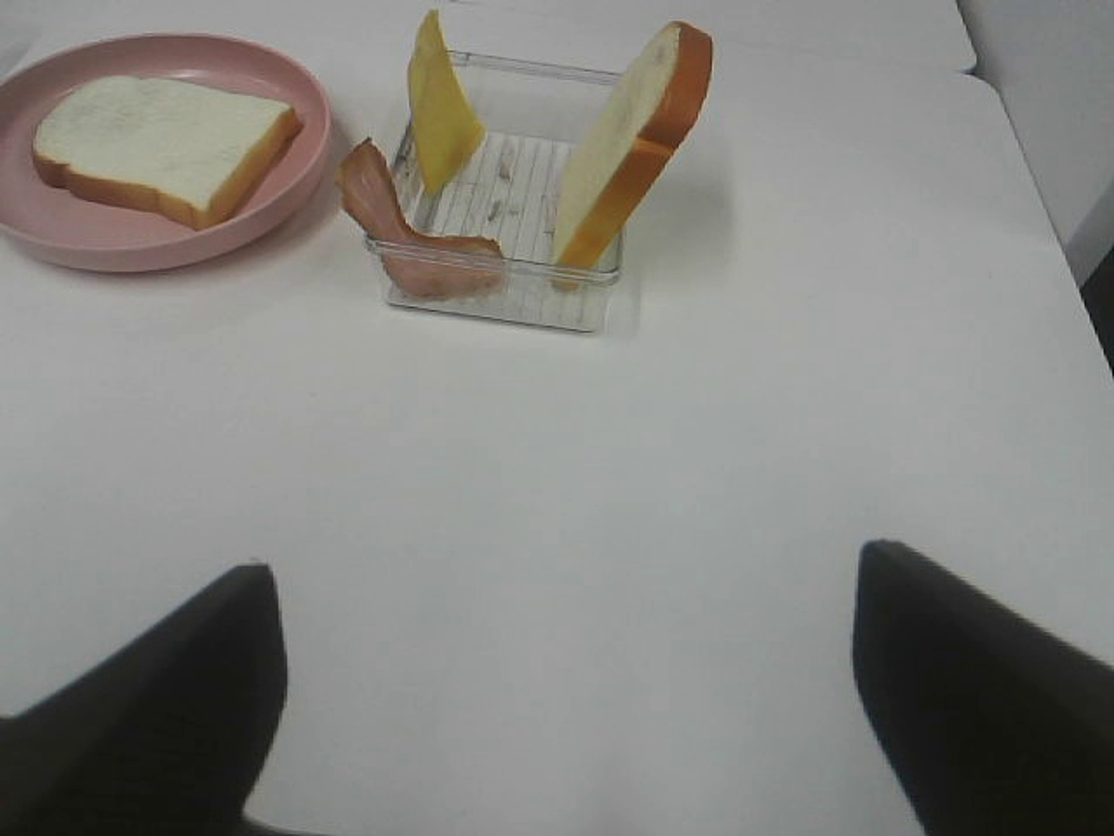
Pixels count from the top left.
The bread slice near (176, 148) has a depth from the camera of 505 mm.
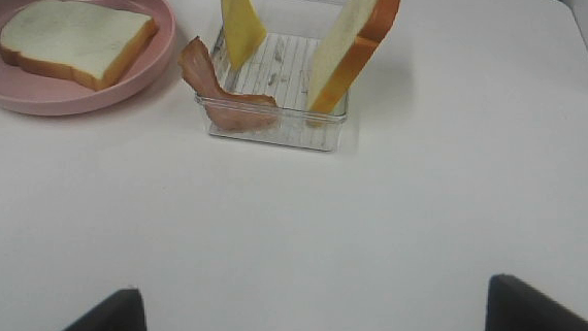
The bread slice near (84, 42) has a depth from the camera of 504 mm.
